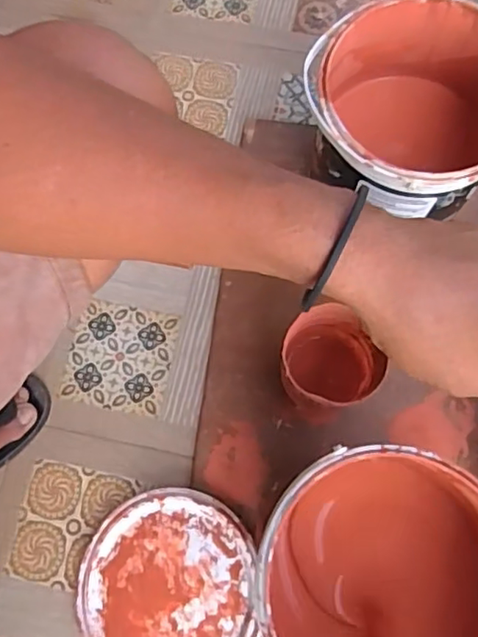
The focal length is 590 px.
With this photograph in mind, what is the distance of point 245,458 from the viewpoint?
0.601 metres

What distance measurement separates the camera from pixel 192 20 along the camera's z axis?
725mm

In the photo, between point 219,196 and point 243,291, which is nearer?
point 219,196

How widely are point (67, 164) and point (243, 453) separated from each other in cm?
41.5

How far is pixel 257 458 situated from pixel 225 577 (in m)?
0.110

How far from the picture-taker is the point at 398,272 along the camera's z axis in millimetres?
253

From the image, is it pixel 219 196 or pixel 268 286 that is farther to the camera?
pixel 268 286

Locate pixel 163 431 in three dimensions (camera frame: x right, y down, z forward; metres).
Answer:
(-0.078, 0.116, 0.619)

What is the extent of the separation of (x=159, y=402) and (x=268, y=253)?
0.393 meters

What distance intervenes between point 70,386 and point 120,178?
423 mm

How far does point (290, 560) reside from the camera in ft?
1.690

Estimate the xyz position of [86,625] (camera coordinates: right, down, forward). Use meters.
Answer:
(-0.143, 0.285, 0.575)

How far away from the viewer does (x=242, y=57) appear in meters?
0.707

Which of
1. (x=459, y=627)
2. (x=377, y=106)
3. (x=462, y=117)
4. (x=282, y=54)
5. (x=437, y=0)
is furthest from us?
(x=282, y=54)

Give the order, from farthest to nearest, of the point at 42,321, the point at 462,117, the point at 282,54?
1. the point at 282,54
2. the point at 462,117
3. the point at 42,321

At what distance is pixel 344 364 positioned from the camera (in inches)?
24.54

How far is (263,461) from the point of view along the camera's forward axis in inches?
23.81

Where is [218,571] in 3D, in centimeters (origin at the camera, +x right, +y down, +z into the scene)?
(-2.0, 23.6, 57.4)

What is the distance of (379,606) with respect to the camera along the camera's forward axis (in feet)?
1.556

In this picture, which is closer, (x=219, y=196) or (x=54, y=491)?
(x=219, y=196)

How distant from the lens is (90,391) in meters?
0.632

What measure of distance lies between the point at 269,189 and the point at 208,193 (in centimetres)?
2.7

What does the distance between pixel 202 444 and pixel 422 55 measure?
45.1cm
